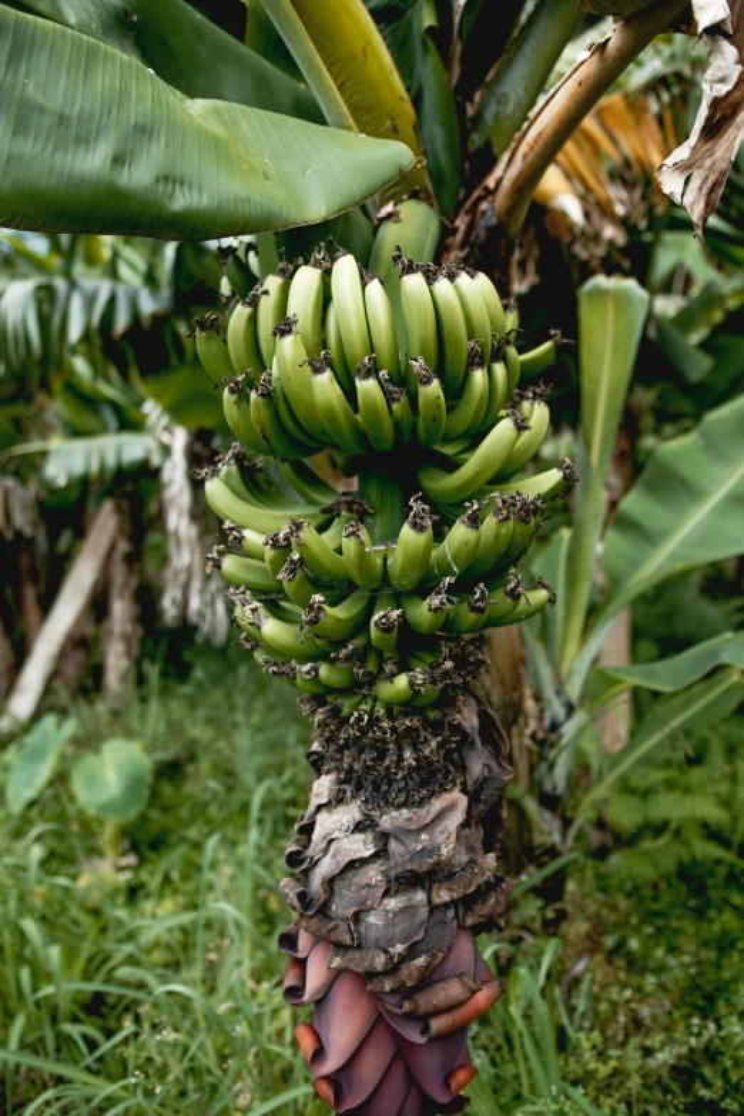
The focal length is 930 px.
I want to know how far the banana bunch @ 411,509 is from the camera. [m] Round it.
1.10 m
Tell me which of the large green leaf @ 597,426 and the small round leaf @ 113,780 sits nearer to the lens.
the large green leaf
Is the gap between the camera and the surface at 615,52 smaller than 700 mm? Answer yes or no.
no
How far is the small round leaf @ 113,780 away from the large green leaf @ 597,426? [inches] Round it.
56 in
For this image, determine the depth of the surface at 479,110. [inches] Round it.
52 in
